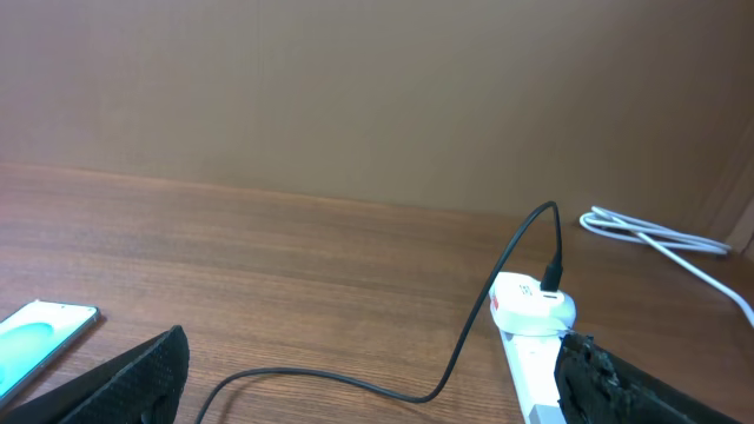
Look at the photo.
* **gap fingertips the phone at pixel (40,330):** 37 centimetres
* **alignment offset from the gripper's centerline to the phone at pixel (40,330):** left: 28 centimetres / down: 15 centimetres
